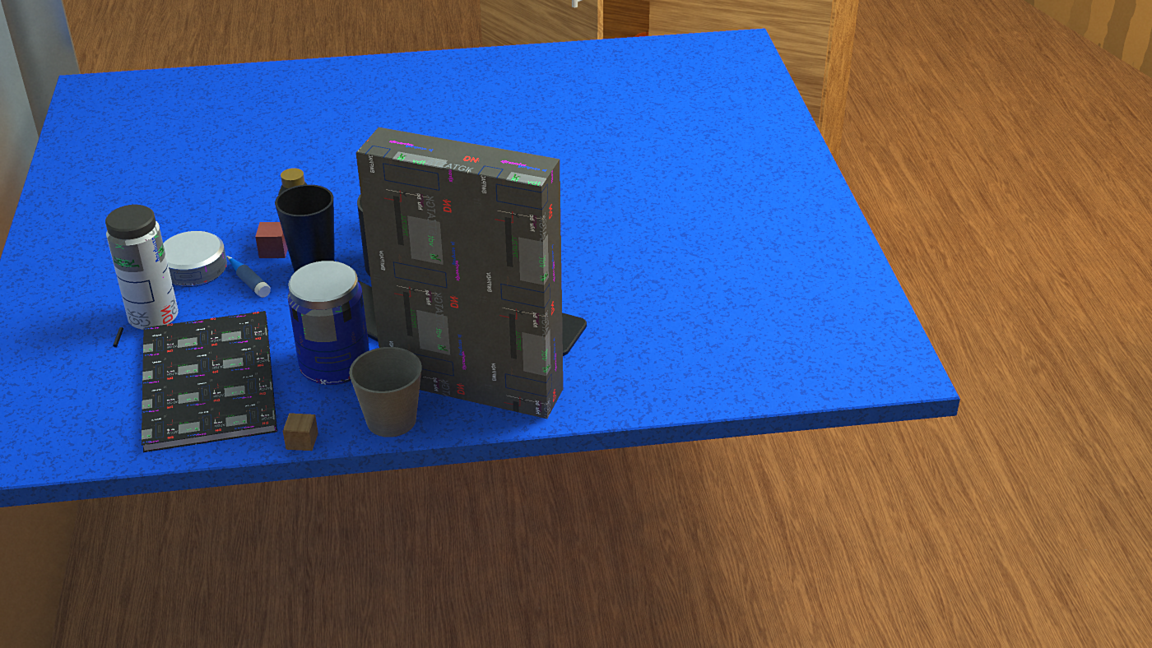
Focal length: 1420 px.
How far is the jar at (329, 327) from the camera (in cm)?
164.9
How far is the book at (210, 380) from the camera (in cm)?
162.8
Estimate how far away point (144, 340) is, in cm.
172.7
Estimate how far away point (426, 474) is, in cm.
246.1
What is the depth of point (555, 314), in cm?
157.4
